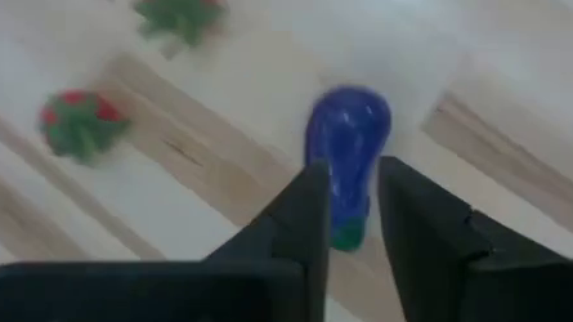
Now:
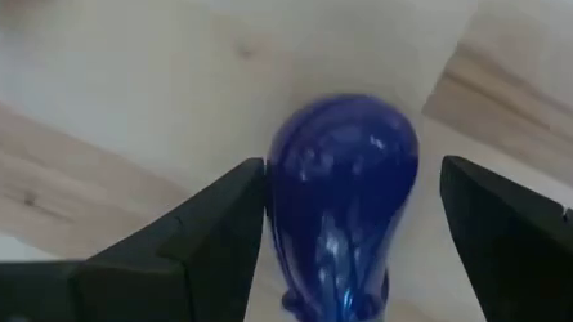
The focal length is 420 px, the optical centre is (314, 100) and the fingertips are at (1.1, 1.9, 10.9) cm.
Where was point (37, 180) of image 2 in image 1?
[190, 138]
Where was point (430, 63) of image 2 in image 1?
[424, 99]
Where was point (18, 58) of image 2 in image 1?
[203, 68]
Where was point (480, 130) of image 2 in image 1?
[456, 147]
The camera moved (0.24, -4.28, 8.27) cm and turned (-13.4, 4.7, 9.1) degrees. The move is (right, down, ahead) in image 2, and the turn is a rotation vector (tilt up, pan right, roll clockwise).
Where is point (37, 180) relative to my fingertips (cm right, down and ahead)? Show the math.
Match in image 1: (190, 138)
Lens distortion: small
Without the rotation = (190, 138) rotated by (13.4, -4.7, -9.1) degrees = (151, 62)
Shift in y = 62 − 180 = -118 px
Pixels from centre = 62 − 100 = -38 px
Depth = (focal length × move down − pixels from centre × move ahead) ÷ shift = (420 × (-4.28) − (-38) × 8.27) ÷ (-118) = (-1797.6 − (-314.26)) ÷ (-118) = -1483.34 ÷ (-118) = 12.6 cm
Right of the camera = (x − centre x) × depth ÷ focal length = (37 − 314) × 12.6 ÷ 420 = -8.3 cm
Down from the camera = (y − centre y) × depth ÷ focal length = (180 − 100) × 12.6 ÷ 420 = 2.4 cm
Offset = (right, down, depth) − fingertips = (-8.3, 2.4, 12.6) − (1.1, 1.9, 10.9) = (-9.4, 0.5, 1.7) cm
Between the fingers? no
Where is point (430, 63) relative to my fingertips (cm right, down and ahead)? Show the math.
Match in image 1: (424, 99)
Lens distortion: small
Without the rotation = (424, 99) rotated by (13.4, -4.7, -9.1) degrees = (381, -15)
Shift in y = -15 − 63 = -78 px
Pixels from centre = -15 − 100 = -115 px
Depth = (focal length × move down − pixels from centre × move ahead) ÷ shift = (420 × (-4.28) − (-115) × 8.27) ÷ (-78) = (-1797.6 − (-951.05)) ÷ (-78) = -846.55 ÷ (-78) = 10.9 cm
Right of the camera = (x − centre x) × depth ÷ focal length = (430 − 314) × 10.9 ÷ 420 = 3.0 cm
Down from the camera = (y − centre y) × depth ÷ focal length = (63 − 100) × 10.9 ÷ 420 = -1.0 cm
Offset = (right, down, depth) − fingertips = (3.0, -1.0, 10.9) − (1.1, 1.9, 10.9) = (1.9, -2.9, 0.0) cm
Between the fingers? no
